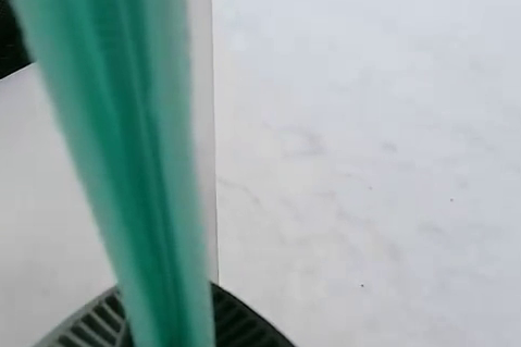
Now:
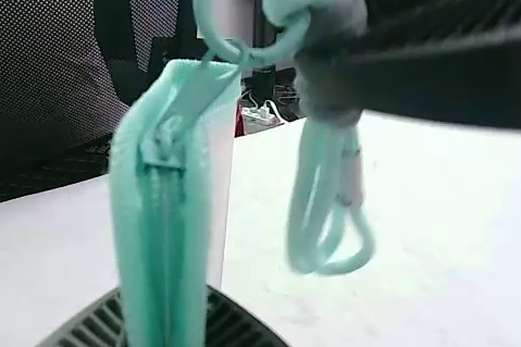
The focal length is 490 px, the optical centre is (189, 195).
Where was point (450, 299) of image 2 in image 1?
[453, 103]
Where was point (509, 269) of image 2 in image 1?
[516, 54]
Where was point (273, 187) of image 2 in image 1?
[243, 29]
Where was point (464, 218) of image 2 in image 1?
[461, 9]
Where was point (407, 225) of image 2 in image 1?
[397, 33]
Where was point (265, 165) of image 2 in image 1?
[232, 7]
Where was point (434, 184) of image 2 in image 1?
out of view
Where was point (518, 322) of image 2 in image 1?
out of view
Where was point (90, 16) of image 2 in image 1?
out of view
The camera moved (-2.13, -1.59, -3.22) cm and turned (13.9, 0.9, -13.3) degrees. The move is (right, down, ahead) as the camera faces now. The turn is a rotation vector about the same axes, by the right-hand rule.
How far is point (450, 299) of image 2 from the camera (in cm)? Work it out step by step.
In image 1: (453, 103)
Lens distortion: small
With the camera's turn undone = (453, 103) rotated by (-13.9, -0.9, 13.3) degrees = (443, 284)
Parallax in y = 284 − 299 = -15 px
Pixels from centre = 284 − 195 = 89 px
Depth = (focal length × move down − pixels from centre × move ahead) / parallax = (490 × (-1.59) − 89 × (-3.22)) / (-15) = (-779.1 − (-286.58)) / (-15) = -492.52 / (-15) = 32.8 cm
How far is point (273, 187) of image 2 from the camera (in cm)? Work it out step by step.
In image 1: (243, 29)
Lens distortion: small
With the camera's turn undone = (243, 29) rotated by (-13.9, -0.9, 13.3) degrees = (255, 168)
Parallax in y = 168 − 187 = -19 px
Pixels from centre = 168 − 195 = -27 px
Depth = (focal length × move down − pixels from centre × move ahead) / parallax = (490 × (-1.59) − (-27) × (-3.22)) / (-19) = (-779.1 − 86.94) / (-19) = -866.04 / (-19) = 45.6 cm
